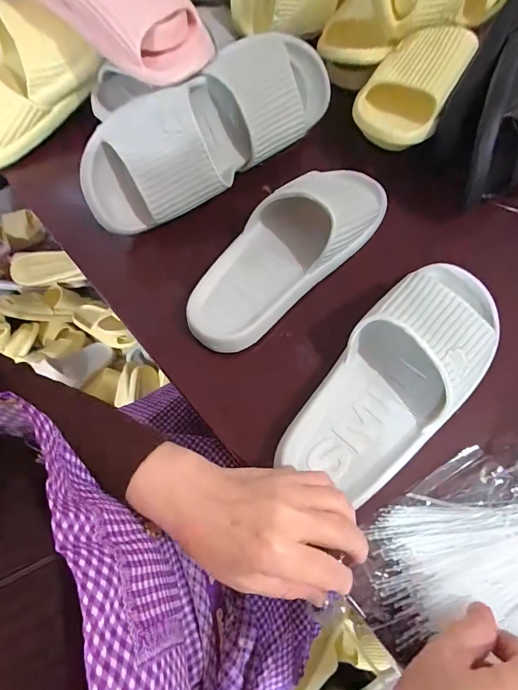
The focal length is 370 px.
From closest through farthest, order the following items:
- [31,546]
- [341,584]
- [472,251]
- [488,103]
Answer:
[31,546] < [341,584] < [488,103] < [472,251]

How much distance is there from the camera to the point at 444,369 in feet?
0.969

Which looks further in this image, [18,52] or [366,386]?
[18,52]

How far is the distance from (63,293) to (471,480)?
4.008ft

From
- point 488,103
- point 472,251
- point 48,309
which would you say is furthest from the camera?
point 48,309

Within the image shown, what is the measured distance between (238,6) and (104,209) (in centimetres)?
35.2

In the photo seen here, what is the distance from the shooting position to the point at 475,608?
0.262 m

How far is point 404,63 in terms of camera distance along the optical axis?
42.7 cm

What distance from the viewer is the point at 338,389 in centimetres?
33.9

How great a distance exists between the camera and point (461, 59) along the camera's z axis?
403mm

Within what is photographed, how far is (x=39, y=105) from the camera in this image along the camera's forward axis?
1.556ft

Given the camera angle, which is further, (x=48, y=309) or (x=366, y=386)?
(x=48, y=309)

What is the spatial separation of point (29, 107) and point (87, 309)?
30.82 inches

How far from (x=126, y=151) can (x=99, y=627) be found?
0.385m

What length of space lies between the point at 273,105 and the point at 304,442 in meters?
0.365

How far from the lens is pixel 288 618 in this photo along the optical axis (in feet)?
1.476

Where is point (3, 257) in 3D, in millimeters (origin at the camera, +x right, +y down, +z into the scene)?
(-835, -286, 1225)

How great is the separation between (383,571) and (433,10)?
56.8cm

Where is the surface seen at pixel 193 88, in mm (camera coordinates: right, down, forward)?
(-67, -265, 386)

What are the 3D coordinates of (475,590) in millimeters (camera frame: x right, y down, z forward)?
(157, 178, 271)

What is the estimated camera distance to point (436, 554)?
28.5 centimetres

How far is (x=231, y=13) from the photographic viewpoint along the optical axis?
0.508 meters

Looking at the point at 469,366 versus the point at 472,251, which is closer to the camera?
the point at 469,366
